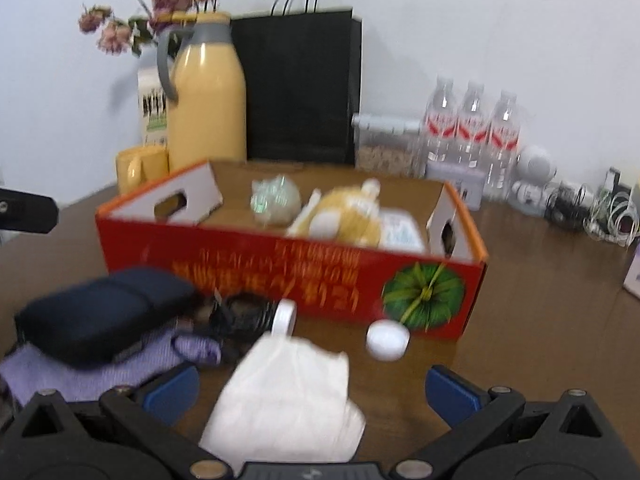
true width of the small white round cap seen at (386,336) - 3.0 cm.
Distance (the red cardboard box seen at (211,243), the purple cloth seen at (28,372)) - 16.2 cm.
